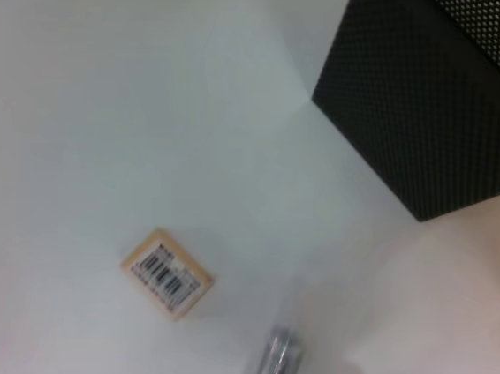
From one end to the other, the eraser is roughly 1.3 inches.
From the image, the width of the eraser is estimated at 0.9 inches.
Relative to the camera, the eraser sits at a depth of 8.4 inches.
